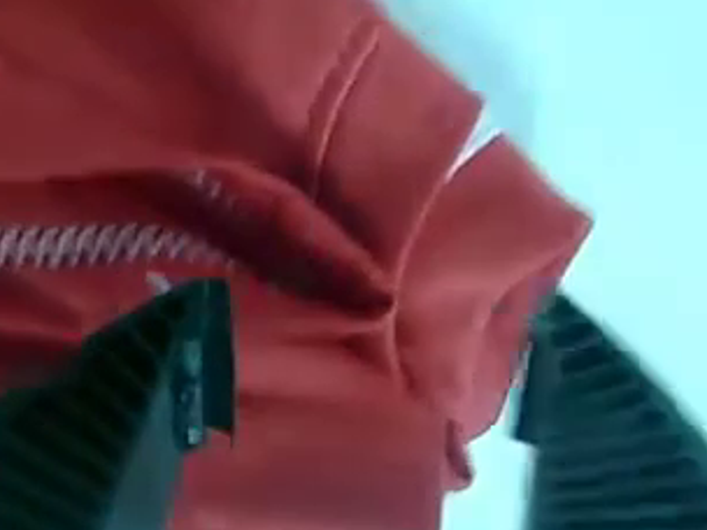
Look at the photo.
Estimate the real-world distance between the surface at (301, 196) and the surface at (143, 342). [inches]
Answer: 1.8 in
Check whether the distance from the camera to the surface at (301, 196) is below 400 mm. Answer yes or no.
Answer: yes
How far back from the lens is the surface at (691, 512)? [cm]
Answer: 9.3 cm
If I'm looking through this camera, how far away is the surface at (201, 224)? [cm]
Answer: 16.0 cm
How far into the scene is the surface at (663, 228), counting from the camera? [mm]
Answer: 184 mm
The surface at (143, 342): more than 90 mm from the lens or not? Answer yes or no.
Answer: yes
